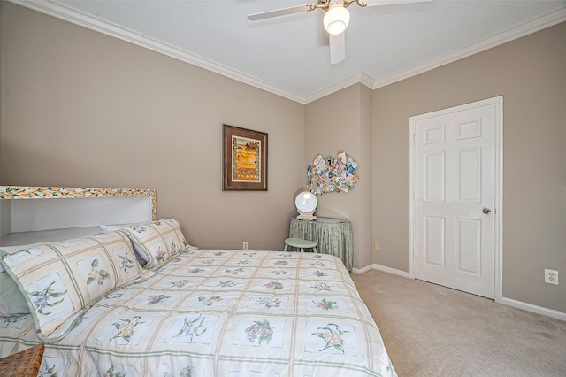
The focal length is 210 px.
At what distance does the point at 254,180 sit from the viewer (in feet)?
9.87

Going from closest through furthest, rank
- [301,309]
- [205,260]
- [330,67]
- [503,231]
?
[301,309], [205,260], [503,231], [330,67]

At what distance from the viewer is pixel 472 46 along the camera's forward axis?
225 centimetres

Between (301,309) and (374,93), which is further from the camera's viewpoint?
(374,93)

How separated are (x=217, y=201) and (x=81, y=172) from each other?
1280 mm

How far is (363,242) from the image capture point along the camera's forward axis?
116 inches

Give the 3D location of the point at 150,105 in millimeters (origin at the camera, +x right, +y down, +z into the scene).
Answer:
(-1372, -858, 2191)

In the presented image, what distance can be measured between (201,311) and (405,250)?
2699 millimetres

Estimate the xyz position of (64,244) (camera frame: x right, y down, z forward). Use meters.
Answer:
(-1.20, 0.31, 1.16)

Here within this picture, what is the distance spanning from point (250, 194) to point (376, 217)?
1862mm

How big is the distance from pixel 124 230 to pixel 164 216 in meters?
0.66

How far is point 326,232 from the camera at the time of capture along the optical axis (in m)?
2.87

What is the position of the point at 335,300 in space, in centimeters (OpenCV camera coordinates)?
(28, 60, 114)

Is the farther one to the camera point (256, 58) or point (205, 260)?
point (256, 58)

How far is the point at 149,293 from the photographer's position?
4.05ft

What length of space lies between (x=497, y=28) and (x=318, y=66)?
1.74 m

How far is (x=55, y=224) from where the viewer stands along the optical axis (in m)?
1.66

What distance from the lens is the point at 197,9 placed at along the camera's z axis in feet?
5.95

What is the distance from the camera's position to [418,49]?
2340 millimetres

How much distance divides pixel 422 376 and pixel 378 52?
2.94 m

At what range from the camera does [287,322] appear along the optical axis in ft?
3.14

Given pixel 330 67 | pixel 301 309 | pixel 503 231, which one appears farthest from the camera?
pixel 330 67

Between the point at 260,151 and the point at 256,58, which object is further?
the point at 260,151
